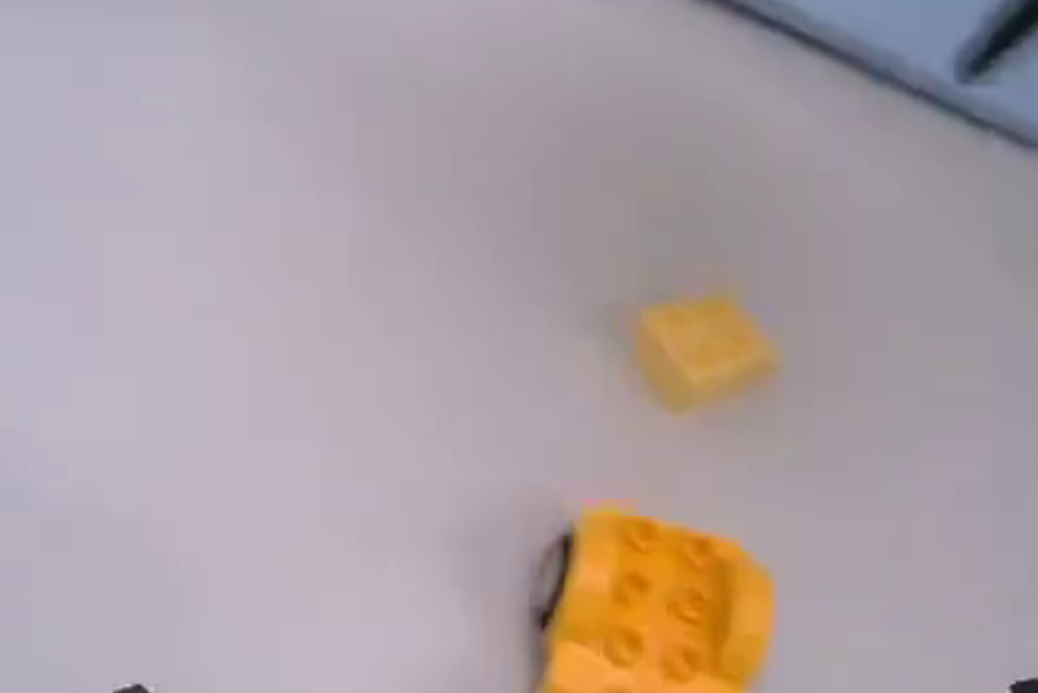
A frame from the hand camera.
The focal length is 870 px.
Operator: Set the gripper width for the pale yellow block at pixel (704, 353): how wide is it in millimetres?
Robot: 42mm
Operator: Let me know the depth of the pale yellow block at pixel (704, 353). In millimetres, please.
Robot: 284mm
